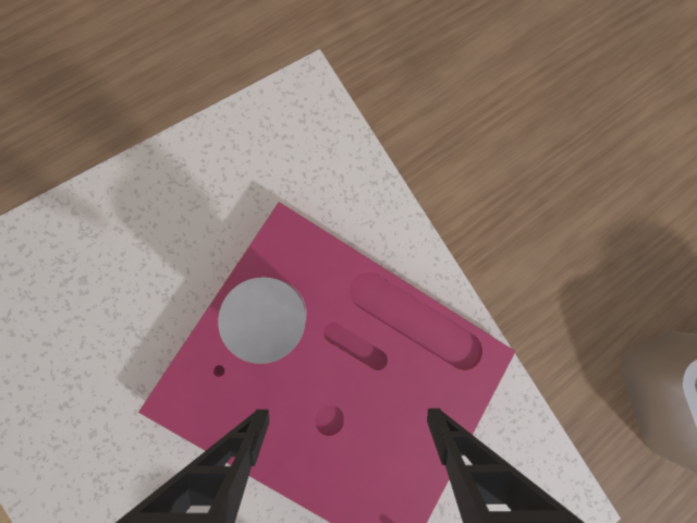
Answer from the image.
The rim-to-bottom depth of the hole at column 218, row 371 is 6 mm.
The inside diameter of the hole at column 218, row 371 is 7 mm.
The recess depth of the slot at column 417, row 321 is 4 mm.
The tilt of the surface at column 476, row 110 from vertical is 90 deg.
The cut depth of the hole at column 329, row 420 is 4 mm.
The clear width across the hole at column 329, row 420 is 18 mm.
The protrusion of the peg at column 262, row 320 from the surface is 43 mm.
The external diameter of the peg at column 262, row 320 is 42 mm.
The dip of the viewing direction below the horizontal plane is 82 deg.
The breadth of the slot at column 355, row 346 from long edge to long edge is 13 mm.
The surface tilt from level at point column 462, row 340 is 0 deg.
